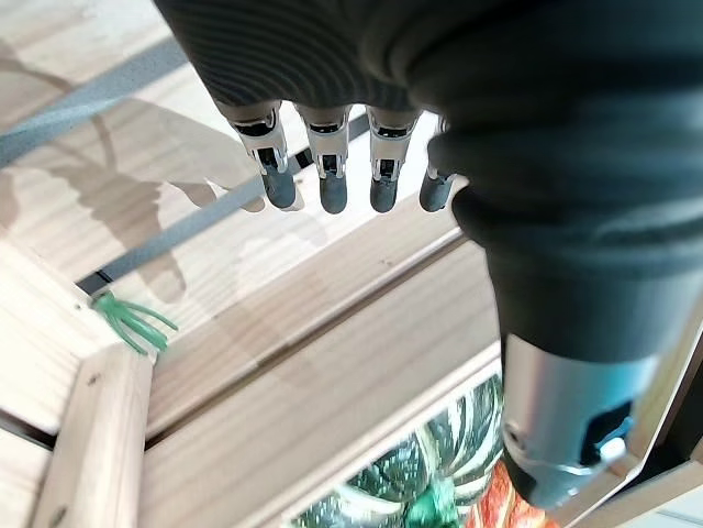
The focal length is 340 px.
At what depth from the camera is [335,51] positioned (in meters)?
0.064

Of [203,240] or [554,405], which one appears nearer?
[554,405]

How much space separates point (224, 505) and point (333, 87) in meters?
0.167

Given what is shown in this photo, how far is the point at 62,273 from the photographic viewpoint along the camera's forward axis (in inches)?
7.57

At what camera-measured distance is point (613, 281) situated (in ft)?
0.155

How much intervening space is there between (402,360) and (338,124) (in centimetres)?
11.1

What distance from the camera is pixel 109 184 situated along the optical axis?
182mm

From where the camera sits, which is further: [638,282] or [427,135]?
[427,135]

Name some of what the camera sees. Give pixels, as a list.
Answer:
- small green stalk [130,318]
- green striped squash [423,484]

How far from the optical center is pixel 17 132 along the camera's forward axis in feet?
0.511

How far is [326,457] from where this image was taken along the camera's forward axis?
15.3cm

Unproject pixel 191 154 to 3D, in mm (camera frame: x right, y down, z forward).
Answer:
(-90, -72, 190)

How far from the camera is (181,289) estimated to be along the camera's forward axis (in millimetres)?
228

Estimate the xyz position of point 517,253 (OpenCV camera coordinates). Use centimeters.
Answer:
(2.4, -0.5, 5.1)

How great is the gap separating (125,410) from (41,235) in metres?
0.101

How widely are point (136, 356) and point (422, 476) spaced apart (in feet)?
0.616

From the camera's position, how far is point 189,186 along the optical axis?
0.197 metres

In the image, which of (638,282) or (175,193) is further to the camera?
(175,193)
